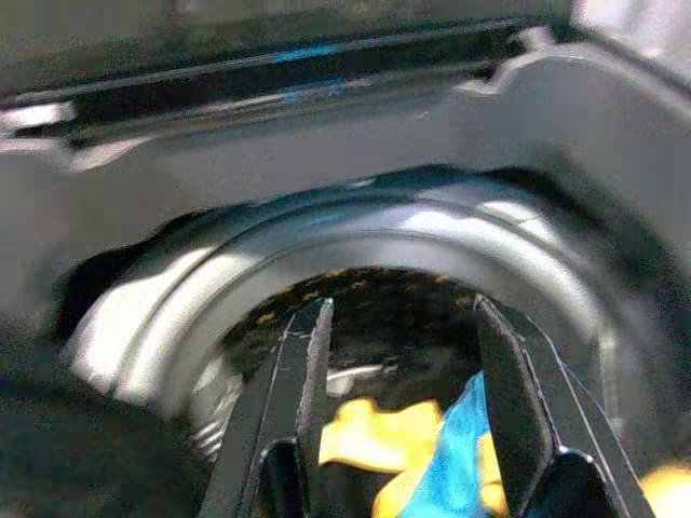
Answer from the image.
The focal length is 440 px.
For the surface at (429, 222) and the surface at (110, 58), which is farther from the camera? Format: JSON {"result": "surface at (429, 222)"}
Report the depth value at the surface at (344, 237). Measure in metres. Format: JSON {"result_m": 0.426}
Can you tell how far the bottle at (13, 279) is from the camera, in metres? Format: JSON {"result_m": null}
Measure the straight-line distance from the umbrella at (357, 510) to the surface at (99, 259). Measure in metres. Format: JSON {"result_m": null}
